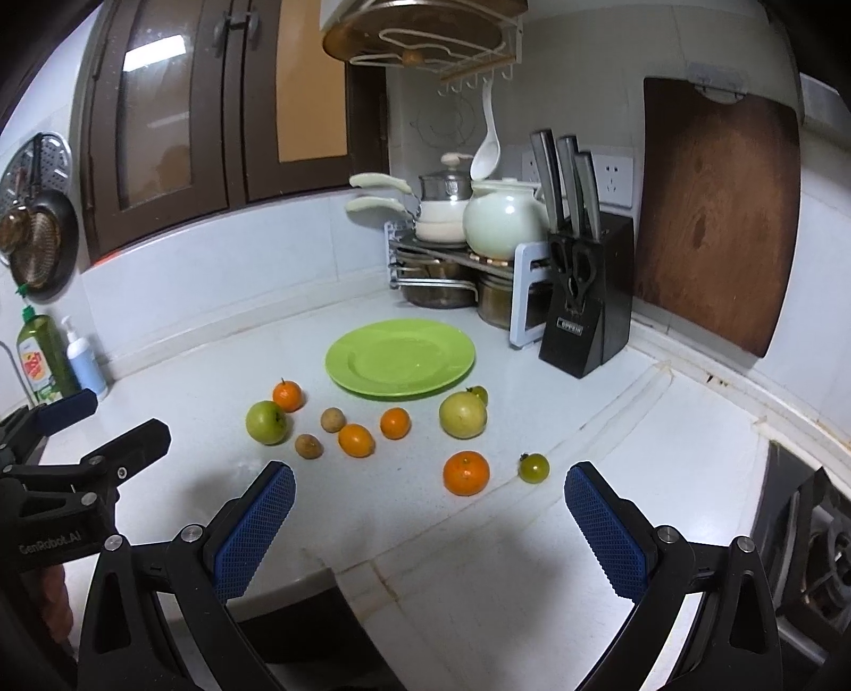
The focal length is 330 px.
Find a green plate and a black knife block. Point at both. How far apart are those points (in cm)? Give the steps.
Green plate: at (394, 358), depth: about 49.3 cm
Black knife block: at (580, 339), depth: about 41.8 cm
Offset in the image plane: about 26.2 cm
Depth offset = 49.3 - 41.8 = 7.5 cm
Total distance = sqrt(offset in the image plane^2 + depth offset^2) = sqrt(26.2^2 + 7.5^2) = 27.3 cm
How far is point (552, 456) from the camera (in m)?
0.319
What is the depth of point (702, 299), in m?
0.359
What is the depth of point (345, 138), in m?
0.634
